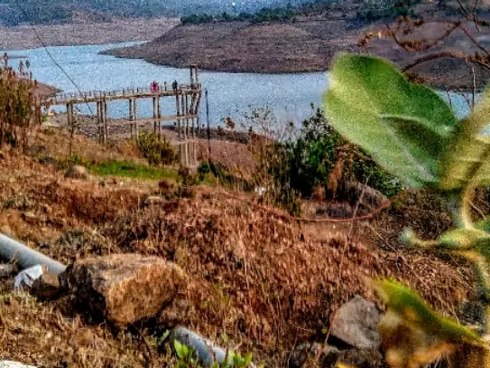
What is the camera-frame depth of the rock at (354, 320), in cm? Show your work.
Edge pixels: (357, 295), (357, 350)
Physical size parallel to the image plane: about 22.3 cm
Size in pixels = 350 - 295 = 55 px
Focal length: about 870 px
Depth = focal length * physical size / size in pixels = 870 * 22.3 / 55 = 352.7 cm
